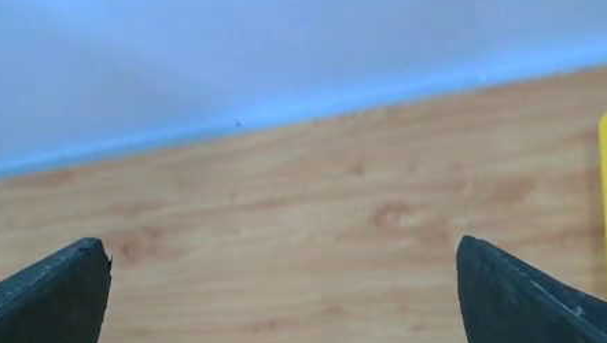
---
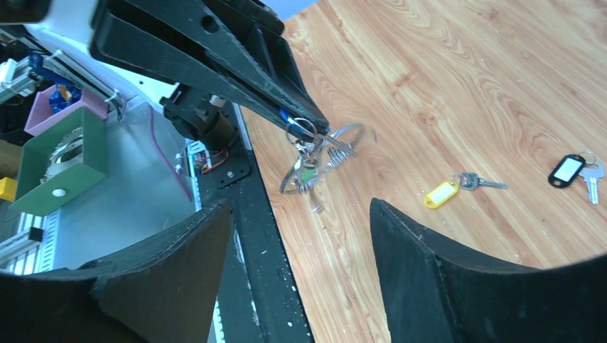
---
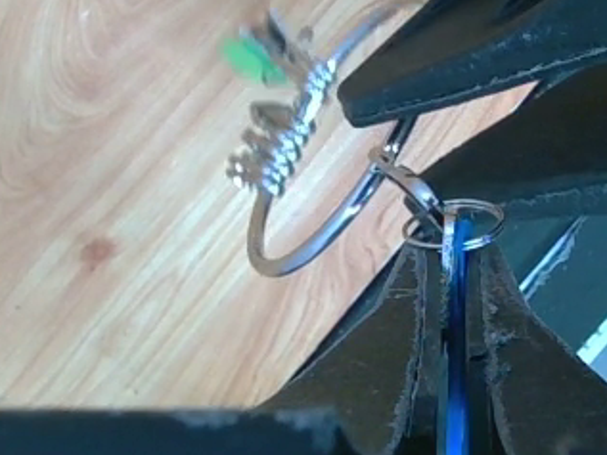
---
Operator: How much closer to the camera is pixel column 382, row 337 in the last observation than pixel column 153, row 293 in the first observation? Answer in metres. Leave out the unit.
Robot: 0.538
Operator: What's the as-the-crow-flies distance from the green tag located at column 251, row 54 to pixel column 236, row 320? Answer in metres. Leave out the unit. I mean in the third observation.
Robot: 0.133
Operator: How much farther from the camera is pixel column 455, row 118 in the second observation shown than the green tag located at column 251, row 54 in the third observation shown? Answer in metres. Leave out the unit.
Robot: 0.063
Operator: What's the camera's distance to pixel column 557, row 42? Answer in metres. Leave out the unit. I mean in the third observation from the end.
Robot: 0.630
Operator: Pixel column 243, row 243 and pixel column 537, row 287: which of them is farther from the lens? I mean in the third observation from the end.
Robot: pixel column 243, row 243
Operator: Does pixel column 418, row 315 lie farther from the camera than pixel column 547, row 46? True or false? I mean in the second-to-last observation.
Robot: false
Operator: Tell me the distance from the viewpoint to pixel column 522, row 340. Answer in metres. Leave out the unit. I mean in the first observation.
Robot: 0.106
